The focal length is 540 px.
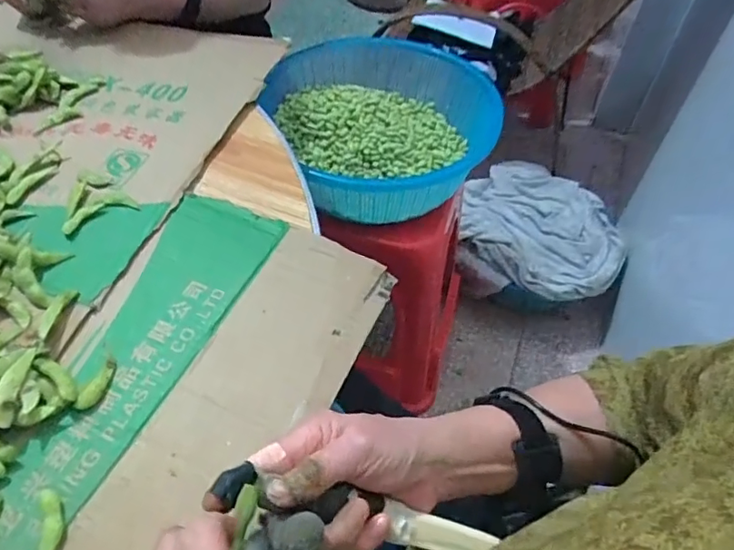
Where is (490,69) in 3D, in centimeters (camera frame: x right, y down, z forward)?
(29.0, -48.9, 130.2)

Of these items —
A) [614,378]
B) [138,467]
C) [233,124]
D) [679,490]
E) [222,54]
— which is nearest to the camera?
[679,490]

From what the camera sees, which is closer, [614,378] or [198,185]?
[614,378]

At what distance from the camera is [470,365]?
4.318ft

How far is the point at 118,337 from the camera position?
0.427 metres

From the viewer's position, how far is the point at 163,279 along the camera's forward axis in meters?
0.466

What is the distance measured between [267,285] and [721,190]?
4.446ft

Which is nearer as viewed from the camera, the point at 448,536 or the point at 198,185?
the point at 448,536

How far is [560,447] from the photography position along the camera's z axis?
0.377 meters

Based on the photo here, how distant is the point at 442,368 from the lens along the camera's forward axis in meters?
1.295

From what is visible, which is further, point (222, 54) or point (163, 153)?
point (222, 54)

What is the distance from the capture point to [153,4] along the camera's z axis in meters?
0.769

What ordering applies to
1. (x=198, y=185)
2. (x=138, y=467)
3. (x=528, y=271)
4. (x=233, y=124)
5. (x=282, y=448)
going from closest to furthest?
(x=282, y=448), (x=138, y=467), (x=198, y=185), (x=233, y=124), (x=528, y=271)

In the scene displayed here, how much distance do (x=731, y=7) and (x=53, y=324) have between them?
76.24 inches

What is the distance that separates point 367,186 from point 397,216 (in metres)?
0.109

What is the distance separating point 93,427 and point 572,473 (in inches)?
13.69

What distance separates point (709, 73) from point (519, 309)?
2.234 feet

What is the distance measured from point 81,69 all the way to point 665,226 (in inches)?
51.79

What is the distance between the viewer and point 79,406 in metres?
0.387

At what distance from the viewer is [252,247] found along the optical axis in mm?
501

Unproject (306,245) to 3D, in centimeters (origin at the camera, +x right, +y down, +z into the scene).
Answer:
(-5.7, -2.8, 50.2)

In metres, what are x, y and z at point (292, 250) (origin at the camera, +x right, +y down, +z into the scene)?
(-0.069, -0.022, 0.499)

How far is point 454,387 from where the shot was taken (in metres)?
1.274
